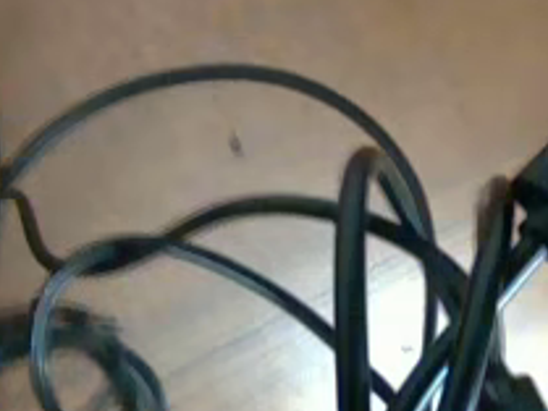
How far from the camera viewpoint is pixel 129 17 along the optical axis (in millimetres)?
317

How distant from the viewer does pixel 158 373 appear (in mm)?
320

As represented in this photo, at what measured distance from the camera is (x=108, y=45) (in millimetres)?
312

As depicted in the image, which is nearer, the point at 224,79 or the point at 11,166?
the point at 11,166

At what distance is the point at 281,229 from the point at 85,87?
93 millimetres

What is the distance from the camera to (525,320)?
42.6 cm

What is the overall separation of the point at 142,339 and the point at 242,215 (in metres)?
0.06

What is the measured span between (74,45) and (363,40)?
12.4 centimetres

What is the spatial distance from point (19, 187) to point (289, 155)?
0.350 feet

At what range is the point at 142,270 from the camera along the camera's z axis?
31.8 centimetres

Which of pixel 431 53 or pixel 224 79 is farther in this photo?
pixel 431 53

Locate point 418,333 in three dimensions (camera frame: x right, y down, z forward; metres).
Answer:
(0.067, 0.059, 0.384)

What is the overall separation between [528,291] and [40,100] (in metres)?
0.25

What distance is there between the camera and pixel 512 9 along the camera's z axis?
1.374ft

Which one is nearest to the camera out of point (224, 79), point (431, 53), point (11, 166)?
point (11, 166)

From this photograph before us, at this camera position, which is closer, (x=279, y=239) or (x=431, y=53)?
(x=279, y=239)

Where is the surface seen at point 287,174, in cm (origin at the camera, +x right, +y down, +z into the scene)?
(0.6, -1.2, 35.0)

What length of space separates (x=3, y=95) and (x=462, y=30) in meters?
0.21

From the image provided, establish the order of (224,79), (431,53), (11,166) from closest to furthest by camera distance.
1. (11,166)
2. (224,79)
3. (431,53)

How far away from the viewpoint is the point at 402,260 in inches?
14.96

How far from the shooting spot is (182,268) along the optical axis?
32.6cm

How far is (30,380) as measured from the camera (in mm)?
295

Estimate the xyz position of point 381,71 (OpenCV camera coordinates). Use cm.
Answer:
(4.8, -5.8, 37.6)
